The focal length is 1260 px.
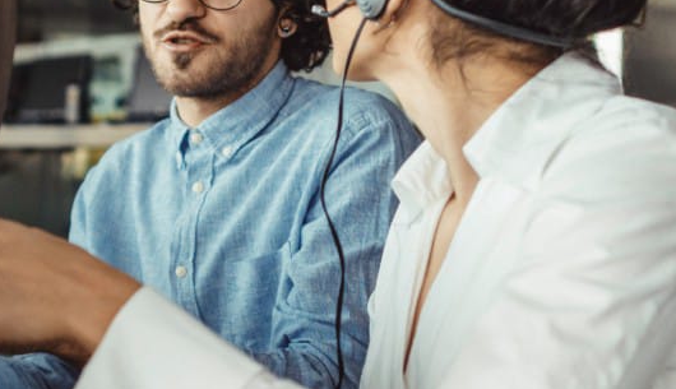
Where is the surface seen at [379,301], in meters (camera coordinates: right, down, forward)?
(0.04, 0.10, 1.22)

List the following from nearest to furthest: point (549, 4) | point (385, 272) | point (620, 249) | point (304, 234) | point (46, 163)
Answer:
point (620, 249) < point (549, 4) < point (385, 272) < point (304, 234) < point (46, 163)

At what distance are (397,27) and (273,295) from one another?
58cm

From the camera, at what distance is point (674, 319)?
2.80ft

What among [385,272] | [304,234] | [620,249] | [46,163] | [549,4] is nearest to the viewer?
[620,249]

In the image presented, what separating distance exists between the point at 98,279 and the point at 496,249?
0.34 meters

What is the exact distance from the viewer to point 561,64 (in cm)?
102

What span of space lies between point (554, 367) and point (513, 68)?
12.8 inches

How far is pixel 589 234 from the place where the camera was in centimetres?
82

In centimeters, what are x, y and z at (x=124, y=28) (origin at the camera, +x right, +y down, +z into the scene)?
(-157, -122, 916)

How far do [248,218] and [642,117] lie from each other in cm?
73

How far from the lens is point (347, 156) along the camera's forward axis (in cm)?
154

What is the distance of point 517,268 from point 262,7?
0.91 m

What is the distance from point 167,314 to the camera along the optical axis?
782 millimetres

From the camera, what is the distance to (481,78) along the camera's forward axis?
1.04 m

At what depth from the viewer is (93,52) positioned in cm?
594

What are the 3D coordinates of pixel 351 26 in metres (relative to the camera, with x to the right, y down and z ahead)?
(0.01, -0.14, 1.06)

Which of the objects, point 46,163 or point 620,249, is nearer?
point 620,249

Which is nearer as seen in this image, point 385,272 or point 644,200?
point 644,200

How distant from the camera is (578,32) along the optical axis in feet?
3.25

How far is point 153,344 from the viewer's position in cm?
77

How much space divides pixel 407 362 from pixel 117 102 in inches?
189

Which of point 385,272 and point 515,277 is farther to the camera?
point 385,272
